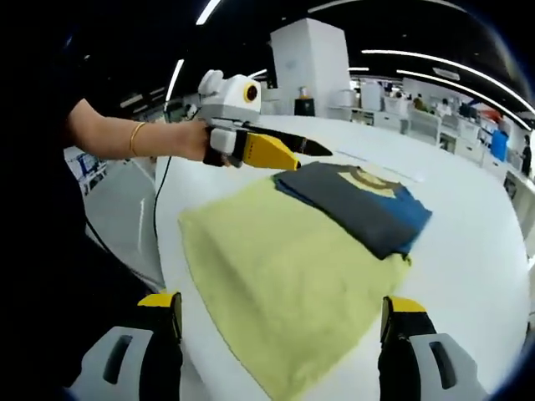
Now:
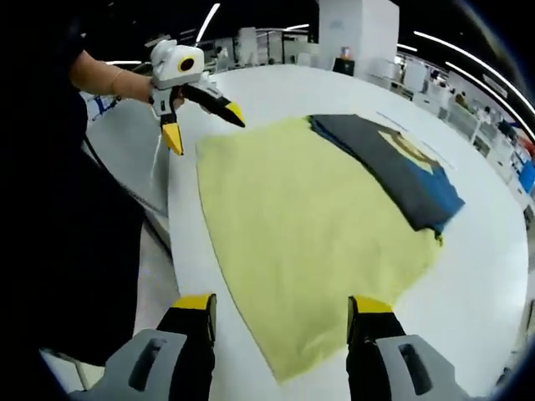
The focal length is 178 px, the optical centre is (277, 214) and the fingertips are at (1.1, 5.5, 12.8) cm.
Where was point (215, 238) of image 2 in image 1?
[207, 303]
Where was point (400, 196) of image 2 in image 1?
[363, 232]
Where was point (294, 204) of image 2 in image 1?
[267, 263]
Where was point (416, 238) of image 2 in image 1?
[382, 266]
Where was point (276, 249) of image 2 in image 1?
[257, 304]
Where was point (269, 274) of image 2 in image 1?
[254, 325]
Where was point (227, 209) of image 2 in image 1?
[213, 277]
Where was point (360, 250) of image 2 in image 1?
[328, 291]
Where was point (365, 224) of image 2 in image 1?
[330, 267]
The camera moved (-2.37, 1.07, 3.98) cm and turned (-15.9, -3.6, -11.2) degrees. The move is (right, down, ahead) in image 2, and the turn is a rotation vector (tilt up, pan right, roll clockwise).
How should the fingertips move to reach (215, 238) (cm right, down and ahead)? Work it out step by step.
Same point in image 1: (207, 303)
Lens distortion: too large to triangulate
Depth by eye ≈ 17.2 cm
Right of the camera ≈ -6.4 cm
Down from the camera ≈ 2.4 cm
Offset = (right, down, depth) - fingertips = (-6.4, 2.4, 17.2) - (1.1, 5.5, 12.8) = (-7.5, -3.1, 4.4) cm
Between the fingers? no
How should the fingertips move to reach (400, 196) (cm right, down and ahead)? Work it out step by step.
Same point in image 1: (363, 232)
Lens distortion: too large to triangulate
Depth by eye ≈ 19.4 cm
Right of the camera ≈ 16.3 cm
Down from the camera ≈ -2.4 cm
Offset = (right, down, depth) - fingertips = (16.3, -2.4, 19.4) - (1.1, 5.5, 12.8) = (15.2, -7.9, 6.6) cm
Between the fingers? no
